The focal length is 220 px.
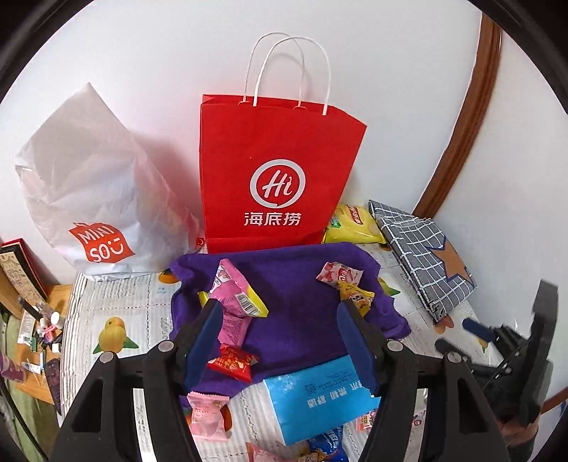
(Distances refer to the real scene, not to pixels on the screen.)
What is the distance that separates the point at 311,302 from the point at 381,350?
0.29 meters

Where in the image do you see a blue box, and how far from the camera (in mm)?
(319, 395), 203 mm

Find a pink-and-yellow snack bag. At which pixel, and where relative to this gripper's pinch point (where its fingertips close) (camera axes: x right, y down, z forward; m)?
(235, 302), offset (-0.057, 0.036, 0.139)

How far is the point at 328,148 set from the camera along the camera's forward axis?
0.928ft

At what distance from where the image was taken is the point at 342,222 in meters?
0.46

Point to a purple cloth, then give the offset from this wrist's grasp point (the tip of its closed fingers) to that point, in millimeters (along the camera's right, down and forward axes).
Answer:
[294, 284], offset (27, 30, 247)

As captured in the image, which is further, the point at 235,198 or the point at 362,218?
the point at 362,218

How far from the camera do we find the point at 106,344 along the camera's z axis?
231 mm

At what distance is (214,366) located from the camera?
22.1cm

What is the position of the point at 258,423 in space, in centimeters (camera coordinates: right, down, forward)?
(-2.7, 22.6, 21.2)

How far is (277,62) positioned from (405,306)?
504 mm

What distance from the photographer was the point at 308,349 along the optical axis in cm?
29.9

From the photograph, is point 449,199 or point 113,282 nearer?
point 113,282

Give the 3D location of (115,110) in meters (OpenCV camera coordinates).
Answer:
(-0.266, -0.222, 0.225)

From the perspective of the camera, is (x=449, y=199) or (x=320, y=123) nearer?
(x=320, y=123)

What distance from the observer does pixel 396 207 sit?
0.62 m

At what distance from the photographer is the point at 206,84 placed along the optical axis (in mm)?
257

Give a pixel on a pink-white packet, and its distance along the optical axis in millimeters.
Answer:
[339,274], 384 millimeters

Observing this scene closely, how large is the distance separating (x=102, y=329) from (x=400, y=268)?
0.62m

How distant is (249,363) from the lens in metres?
0.24

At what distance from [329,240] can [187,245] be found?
0.921ft

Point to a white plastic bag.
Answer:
(93, 199)

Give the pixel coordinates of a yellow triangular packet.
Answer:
(357, 297)
